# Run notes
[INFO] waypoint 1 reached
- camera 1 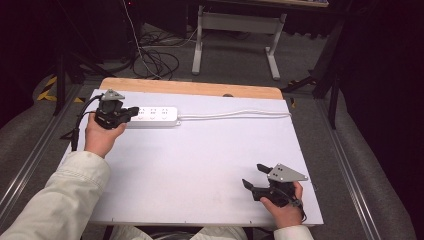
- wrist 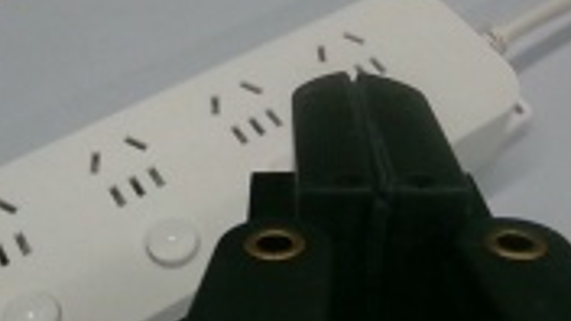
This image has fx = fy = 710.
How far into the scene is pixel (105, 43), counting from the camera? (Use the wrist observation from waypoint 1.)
approx. 28.2 centimetres

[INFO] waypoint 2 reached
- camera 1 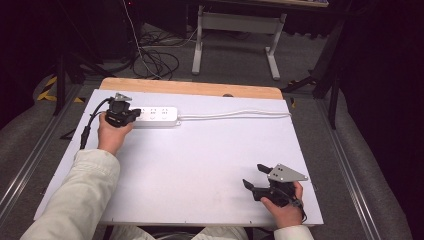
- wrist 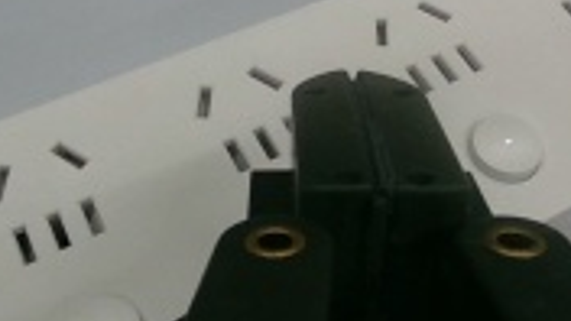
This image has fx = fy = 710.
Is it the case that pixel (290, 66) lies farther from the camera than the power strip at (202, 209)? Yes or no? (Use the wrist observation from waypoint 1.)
yes

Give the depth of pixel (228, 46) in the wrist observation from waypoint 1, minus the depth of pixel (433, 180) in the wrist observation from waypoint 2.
19.8 centimetres

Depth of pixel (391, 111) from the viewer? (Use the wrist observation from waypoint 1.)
approx. 10.4 centimetres

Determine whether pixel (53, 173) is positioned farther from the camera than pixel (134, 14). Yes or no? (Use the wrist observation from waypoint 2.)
no

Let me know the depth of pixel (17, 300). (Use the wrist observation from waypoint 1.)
approx. 18.6 centimetres

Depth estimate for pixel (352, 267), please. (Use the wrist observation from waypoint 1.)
approx. 8.6 centimetres

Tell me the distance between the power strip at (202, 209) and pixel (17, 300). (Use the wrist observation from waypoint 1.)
approx. 5.5 centimetres

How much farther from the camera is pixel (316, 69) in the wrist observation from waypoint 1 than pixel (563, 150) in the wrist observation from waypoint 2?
9.7 centimetres

